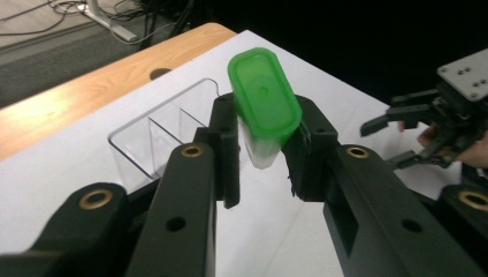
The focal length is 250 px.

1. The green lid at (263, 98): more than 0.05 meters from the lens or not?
yep
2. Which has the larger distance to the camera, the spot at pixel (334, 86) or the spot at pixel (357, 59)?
Probably the spot at pixel (357, 59).
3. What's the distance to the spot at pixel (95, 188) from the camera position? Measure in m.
Approximately 0.065 meters.
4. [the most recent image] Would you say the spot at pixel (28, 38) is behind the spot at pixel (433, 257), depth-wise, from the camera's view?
yep
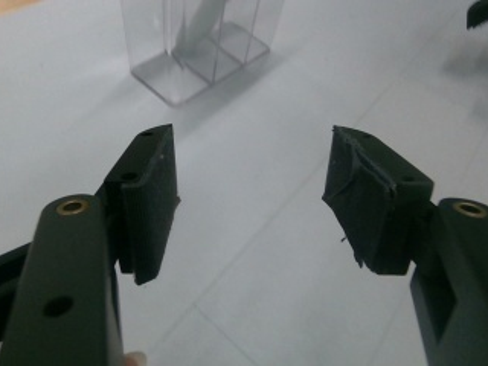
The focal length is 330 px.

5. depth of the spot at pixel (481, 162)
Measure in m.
It's 0.286 meters away.
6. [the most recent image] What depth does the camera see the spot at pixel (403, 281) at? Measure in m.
0.211 meters, roughly.
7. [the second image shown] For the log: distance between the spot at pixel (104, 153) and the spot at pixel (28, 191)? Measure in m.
Close to 0.053 meters.
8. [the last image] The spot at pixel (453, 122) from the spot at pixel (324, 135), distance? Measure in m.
Close to 0.134 meters.
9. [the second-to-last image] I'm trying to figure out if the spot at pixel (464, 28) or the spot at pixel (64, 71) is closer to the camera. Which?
I'd say the spot at pixel (464, 28).
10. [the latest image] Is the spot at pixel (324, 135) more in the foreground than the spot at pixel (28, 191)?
nope
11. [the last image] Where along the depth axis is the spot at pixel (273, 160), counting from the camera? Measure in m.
That's 0.247 meters.
